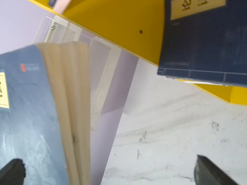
For the navy book at (x=240, y=35) versus the surface at (x=58, y=140), the deeper object is the navy book at (x=240, y=35).
For the surface at (x=27, y=123) versus the surface at (x=35, y=13), the deeper object is the surface at (x=35, y=13).
For the surface at (x=160, y=47) versus the surface at (x=221, y=31), the deeper object is the surface at (x=160, y=47).
For the surface at (x=141, y=180) versus the surface at (x=67, y=88), the deeper object is the surface at (x=141, y=180).
